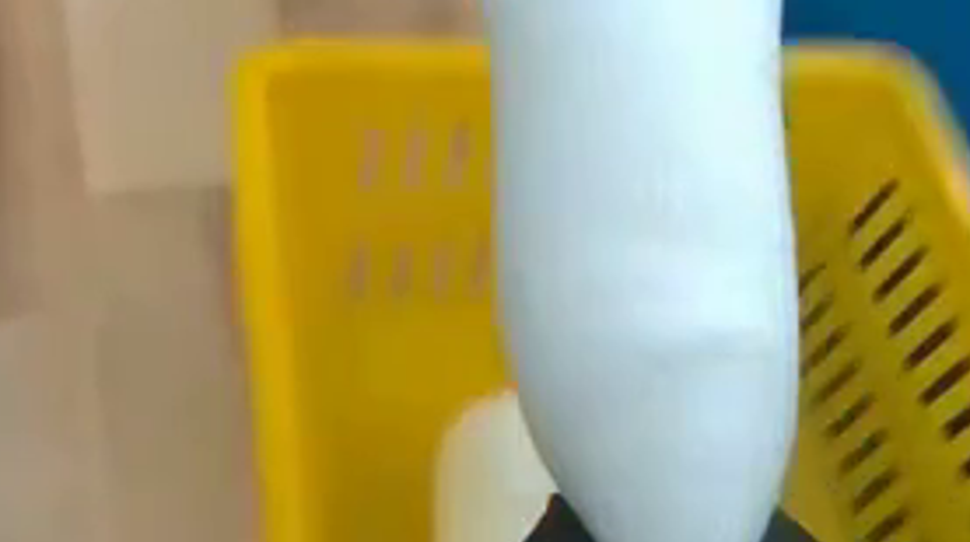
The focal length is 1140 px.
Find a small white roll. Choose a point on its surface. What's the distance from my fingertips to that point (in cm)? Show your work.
Where the fingertips would meet: at (674, 538), depth ≈ 10.9 cm
Small white roll: at (632, 5), depth ≈ 9.9 cm
Ahead = object depth - fingertip depth = 9.9 - 10.9 = -1.0 cm
Right of the fingertips ≈ -0.5 cm
Down from the fingertips ≈ -4.8 cm
Total distance = √(ahead² + right² + down²) = √((-1.0)² + (-0.5)² + (-4.8)²) = 4.9 cm
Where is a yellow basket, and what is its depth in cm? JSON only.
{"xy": [961, 484], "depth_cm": 17.5}
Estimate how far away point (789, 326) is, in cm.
9.7
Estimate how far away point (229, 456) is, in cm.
18.8
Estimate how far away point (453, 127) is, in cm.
17.6
